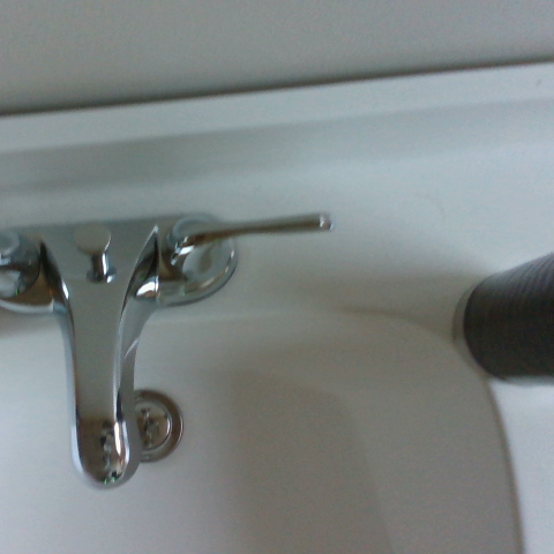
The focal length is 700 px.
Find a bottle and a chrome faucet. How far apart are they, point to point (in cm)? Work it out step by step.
Bottle: pixel (513, 329), depth ≈ 33.2 cm
Chrome faucet: pixel (98, 345), depth ≈ 32.0 cm
Difference in the image plane ≈ 19.4 cm
Depth difference = 33.2 - 32.0 = 1.2 cm
Total distance = √(difference in the image plane² + depth difference²) = √(19.4² + 1.2²) = 19.4 cm
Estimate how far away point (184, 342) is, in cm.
38.2
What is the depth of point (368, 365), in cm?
37.9
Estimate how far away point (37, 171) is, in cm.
36.9
